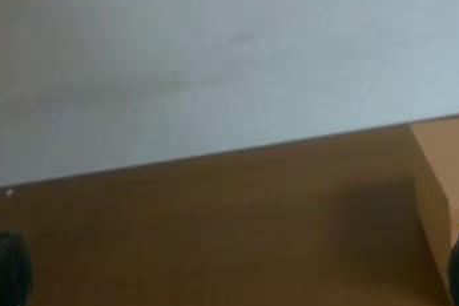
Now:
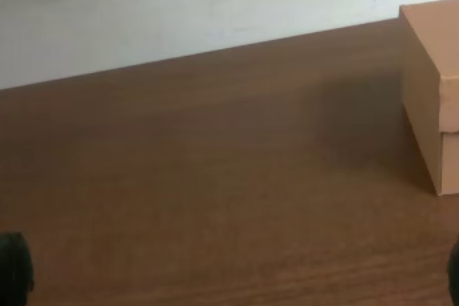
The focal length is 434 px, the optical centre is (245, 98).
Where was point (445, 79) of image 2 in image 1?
[453, 207]
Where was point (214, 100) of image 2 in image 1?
[236, 203]
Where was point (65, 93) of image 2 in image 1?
[93, 189]
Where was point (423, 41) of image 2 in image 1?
[433, 166]
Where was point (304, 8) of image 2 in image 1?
[320, 113]
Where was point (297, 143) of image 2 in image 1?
[317, 252]
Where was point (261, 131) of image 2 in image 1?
[282, 237]
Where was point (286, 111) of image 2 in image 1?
[305, 217]
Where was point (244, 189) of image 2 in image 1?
[266, 300]
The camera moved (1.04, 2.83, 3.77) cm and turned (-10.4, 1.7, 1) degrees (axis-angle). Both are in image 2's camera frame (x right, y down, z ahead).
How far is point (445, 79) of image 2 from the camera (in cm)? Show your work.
In image 1: (453, 207)
Lens distortion: small
Corrected for the turn = (453, 207) rotated by (10.4, -1.7, -1) degrees = (433, 122)
Parallax in y = 122 - 79 = 43 px
Pixels from centre = 122 - 98 = 24 px
Depth = (focal length × move down - pixels from centre × move ahead) / parallax = (434 × 2.83 - 24 × 3.77) / 43 = (1228.22 - 90.48) / 43 = 1137.74 / 43 = 26.5 cm
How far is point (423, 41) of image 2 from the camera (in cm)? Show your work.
In image 1: (433, 166)
Lens distortion: small
Corrected for the turn = (433, 166) rotated by (10.4, -1.7, -1) degrees = (416, 83)
Parallax in y = 83 - 41 = 42 px
Pixels from centre = 83 - 98 = -15 px
Depth = (focal length × move down - pixels from centre × move ahead) / parallax = (434 × 2.83 - (-15) × 3.77) / 42 = (1228.22 - (-56.55)) / 42 = 1284.77 / 42 = 30.6 cm
